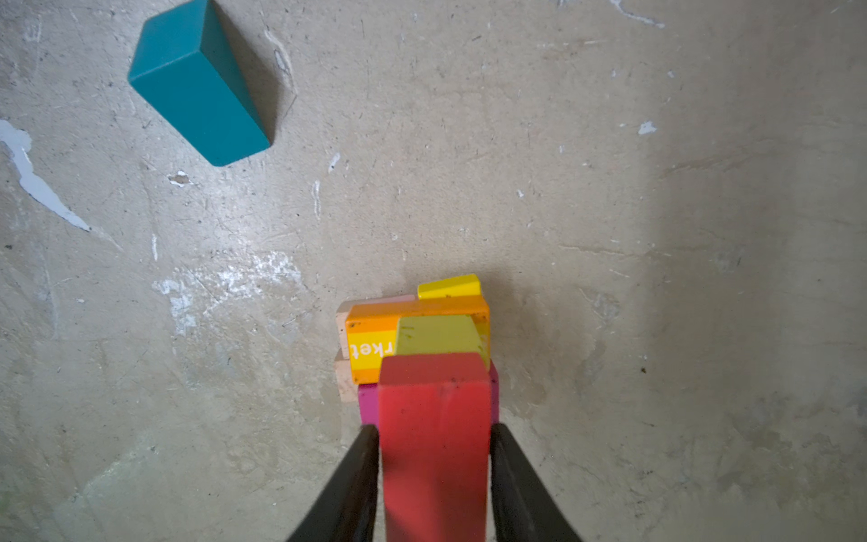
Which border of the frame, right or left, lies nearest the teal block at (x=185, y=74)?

left

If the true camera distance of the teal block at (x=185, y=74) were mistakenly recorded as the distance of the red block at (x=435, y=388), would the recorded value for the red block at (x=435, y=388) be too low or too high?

too high

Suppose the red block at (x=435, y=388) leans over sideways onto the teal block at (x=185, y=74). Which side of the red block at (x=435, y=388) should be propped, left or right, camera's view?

left

